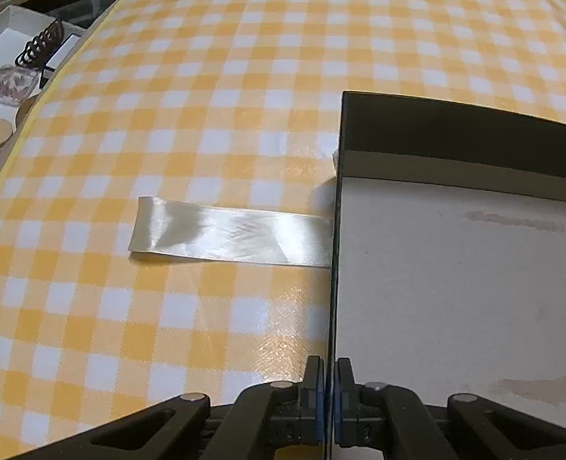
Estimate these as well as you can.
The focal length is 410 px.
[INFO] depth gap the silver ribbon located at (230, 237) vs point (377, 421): 0.137 m
